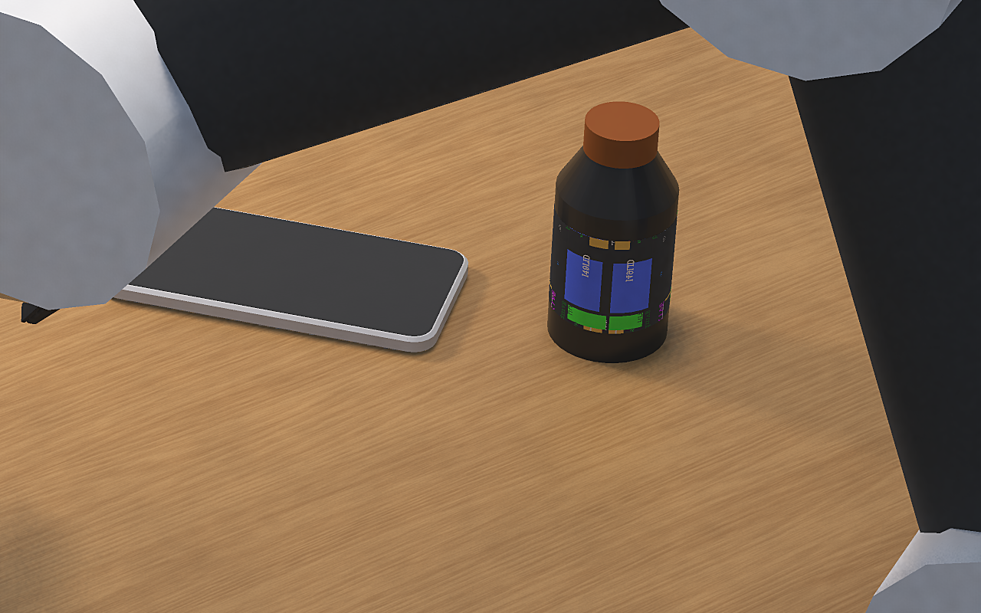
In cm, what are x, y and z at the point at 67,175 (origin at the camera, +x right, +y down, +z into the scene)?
(-13.1, -4.0, 109.7)

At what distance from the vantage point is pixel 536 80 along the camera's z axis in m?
1.642

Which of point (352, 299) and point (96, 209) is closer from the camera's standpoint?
point (96, 209)

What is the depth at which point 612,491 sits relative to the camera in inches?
54.74

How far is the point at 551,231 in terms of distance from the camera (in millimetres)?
1539

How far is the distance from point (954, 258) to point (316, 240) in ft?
1.719

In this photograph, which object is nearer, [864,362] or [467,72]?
[467,72]

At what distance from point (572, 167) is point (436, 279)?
0.093 metres

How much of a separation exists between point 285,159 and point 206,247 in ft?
0.293

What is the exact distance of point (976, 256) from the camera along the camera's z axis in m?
1.030

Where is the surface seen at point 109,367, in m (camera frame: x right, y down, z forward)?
(-0.155, 0.025, 1.444)

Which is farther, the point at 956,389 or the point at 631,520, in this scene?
the point at 631,520

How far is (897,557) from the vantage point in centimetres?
136.4

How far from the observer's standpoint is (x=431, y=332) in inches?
57.49

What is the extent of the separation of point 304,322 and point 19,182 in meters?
0.366

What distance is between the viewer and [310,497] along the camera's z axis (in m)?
1.379

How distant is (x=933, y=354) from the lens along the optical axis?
104.9 cm
